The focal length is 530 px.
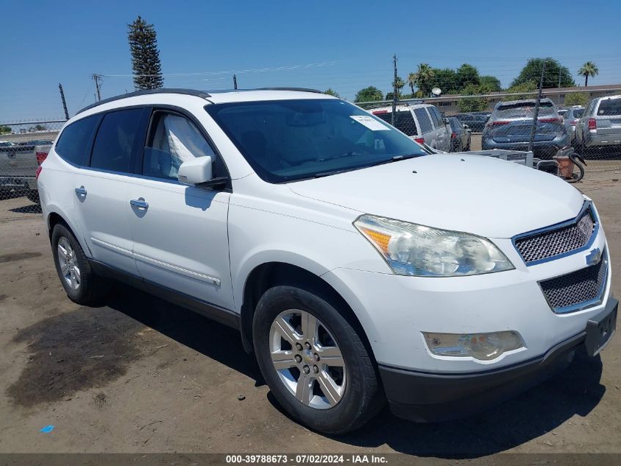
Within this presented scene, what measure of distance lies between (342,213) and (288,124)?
1.29 metres

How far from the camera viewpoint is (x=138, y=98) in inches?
165

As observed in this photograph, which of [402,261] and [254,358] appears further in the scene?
[254,358]

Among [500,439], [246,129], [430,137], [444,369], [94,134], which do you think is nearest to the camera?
[444,369]

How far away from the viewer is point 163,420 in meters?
3.20

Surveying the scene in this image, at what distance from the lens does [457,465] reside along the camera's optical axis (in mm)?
2606

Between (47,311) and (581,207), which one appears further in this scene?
(47,311)

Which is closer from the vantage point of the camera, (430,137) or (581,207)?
(581,207)

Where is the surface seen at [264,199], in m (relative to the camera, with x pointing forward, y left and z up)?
(2.97, 0.26, 0.19)

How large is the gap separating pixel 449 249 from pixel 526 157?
5023 mm

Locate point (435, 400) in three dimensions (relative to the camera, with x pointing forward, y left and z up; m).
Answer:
(2.44, -0.57, -0.77)

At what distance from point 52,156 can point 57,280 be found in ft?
5.44

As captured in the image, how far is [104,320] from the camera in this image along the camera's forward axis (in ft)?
16.0

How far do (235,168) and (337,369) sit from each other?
1300mm

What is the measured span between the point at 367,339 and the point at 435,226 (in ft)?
2.05

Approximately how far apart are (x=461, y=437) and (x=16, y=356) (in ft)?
11.2

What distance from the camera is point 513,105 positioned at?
1325 cm

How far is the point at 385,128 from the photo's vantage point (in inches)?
166

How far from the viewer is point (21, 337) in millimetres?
4596

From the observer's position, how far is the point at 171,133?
3.80m

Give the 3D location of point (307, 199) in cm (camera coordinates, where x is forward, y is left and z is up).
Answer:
(278, 1, 17)

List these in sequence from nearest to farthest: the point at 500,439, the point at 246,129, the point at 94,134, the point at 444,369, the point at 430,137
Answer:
the point at 444,369 → the point at 500,439 → the point at 246,129 → the point at 94,134 → the point at 430,137

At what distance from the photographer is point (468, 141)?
1807 cm
